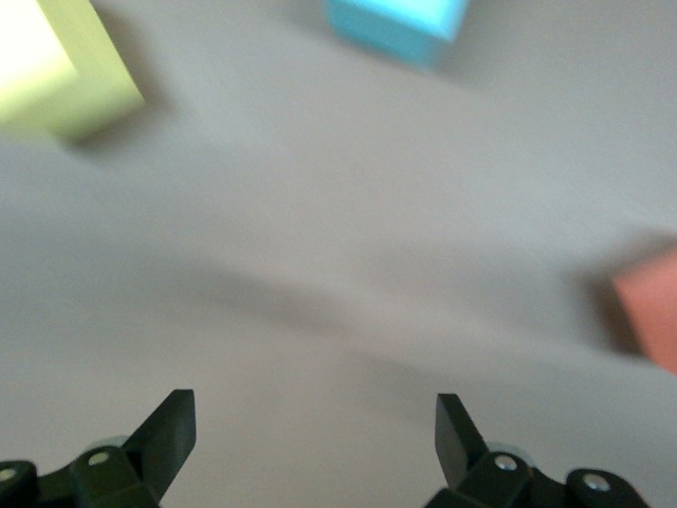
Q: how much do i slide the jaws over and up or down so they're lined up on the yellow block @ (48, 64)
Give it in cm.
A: left: 12.5cm; up: 14.9cm
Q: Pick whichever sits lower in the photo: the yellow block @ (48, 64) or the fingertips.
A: the fingertips
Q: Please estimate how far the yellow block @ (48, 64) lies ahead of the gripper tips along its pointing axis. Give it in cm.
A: about 3.6cm
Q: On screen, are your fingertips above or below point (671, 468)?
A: above
